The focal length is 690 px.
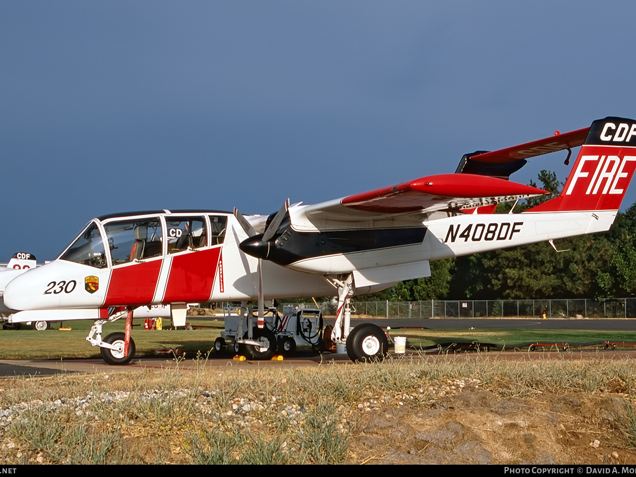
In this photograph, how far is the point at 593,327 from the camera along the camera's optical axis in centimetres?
3691

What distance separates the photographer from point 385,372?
8.56 m

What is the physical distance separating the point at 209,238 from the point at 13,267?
2052 cm

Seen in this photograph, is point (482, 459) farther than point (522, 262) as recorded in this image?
No

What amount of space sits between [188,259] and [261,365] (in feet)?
9.00

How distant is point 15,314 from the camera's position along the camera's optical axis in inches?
501

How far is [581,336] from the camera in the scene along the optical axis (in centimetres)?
2543

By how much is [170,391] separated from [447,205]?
697 cm

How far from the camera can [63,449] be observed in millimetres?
5854

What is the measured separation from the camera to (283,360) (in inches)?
597

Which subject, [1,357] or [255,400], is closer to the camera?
[255,400]

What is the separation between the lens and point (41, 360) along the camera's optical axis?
602 inches

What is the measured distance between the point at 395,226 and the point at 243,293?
11.4ft

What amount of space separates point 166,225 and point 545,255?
5518 centimetres

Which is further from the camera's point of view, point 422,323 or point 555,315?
point 555,315

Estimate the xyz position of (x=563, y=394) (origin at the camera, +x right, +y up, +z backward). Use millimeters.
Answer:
(2843, -1805, -7993)

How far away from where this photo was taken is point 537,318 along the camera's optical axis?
190ft

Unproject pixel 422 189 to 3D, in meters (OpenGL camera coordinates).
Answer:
(1.66, 0.78, -10.91)

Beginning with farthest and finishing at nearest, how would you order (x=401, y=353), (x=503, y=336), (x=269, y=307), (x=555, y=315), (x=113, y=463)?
(x=555, y=315) > (x=503, y=336) > (x=269, y=307) > (x=401, y=353) > (x=113, y=463)

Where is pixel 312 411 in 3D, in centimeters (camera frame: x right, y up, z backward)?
(-6, -174, -694)

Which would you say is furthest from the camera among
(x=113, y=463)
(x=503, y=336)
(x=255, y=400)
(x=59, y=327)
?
(x=59, y=327)

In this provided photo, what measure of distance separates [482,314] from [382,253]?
52128 millimetres

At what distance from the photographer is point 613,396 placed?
8101 mm
